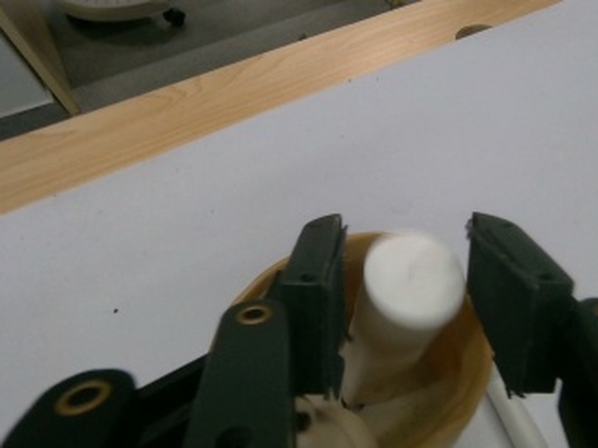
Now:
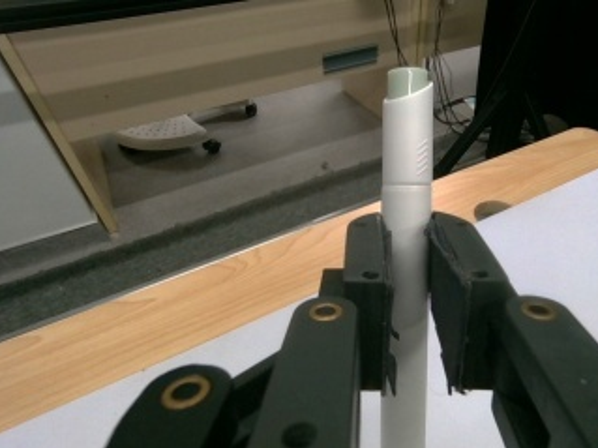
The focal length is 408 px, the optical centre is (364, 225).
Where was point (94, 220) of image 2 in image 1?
[49, 99]
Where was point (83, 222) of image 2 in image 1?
[37, 101]
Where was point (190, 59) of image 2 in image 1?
out of view
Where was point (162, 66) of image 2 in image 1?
out of view
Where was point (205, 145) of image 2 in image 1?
[166, 15]
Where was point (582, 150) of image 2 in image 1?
out of view
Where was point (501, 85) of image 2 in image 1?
out of view
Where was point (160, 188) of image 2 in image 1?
[121, 65]
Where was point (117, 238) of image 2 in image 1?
hidden
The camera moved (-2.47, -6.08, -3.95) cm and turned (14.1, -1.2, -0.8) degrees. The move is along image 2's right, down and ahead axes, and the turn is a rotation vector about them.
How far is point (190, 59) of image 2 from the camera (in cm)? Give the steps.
Match in image 1: out of view, so can't triangulate
Estimated depth: about 115.8 cm
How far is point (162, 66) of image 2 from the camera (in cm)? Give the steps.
Match in image 1: out of view, so can't triangulate
Estimated depth: about 113.2 cm
